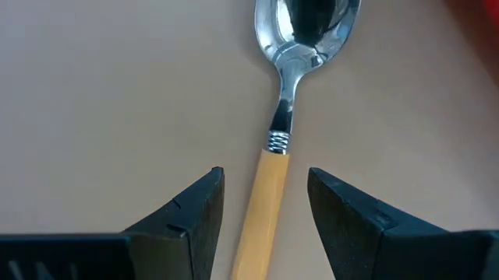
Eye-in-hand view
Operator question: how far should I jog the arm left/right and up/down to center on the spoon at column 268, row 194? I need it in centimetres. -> left: 0.1 cm and down: 1.2 cm
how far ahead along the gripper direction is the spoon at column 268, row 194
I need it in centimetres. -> 1.0 cm
